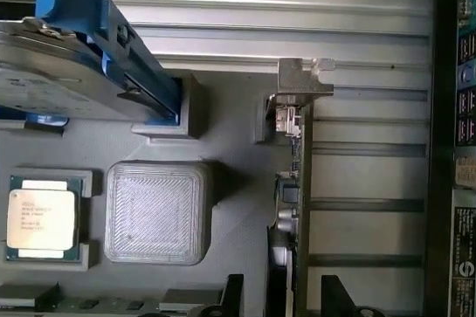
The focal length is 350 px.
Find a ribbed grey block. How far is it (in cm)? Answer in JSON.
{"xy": [156, 211], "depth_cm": 9.3}
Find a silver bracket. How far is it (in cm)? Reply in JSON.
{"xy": [302, 78], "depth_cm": 11.7}
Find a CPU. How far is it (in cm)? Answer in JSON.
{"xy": [43, 215], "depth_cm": 21.6}
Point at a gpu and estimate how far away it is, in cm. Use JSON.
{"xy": [293, 192], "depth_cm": 16.5}
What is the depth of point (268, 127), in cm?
20.7
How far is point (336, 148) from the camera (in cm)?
24.5
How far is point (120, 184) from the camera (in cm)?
9.4
